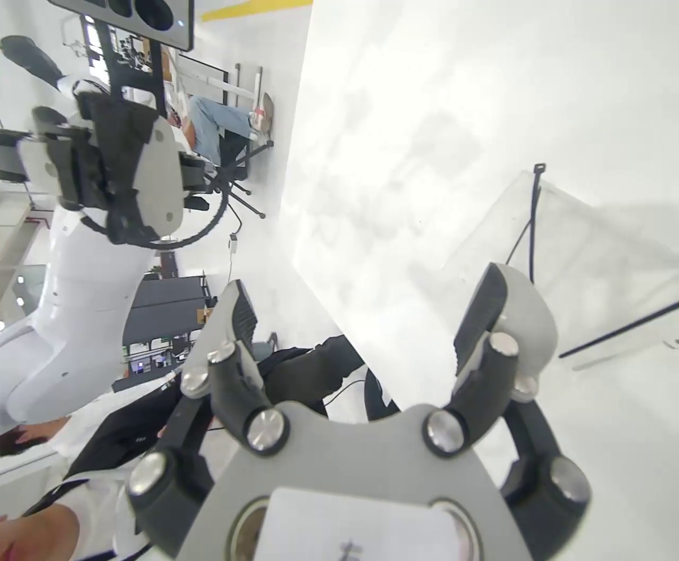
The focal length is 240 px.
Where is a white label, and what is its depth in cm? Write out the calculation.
Location: (305, 525)
Opposite edges: (263, 524), (453, 524)
Size in pixels = 453 - 263 = 190 px
Actual size: about 3.7 cm
Distance = focal length * actual size / size in pixels = 240 * 3.7 / 190 = 4.7 cm
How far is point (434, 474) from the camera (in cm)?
5.4
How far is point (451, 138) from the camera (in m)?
0.19
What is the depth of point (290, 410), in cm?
6.3
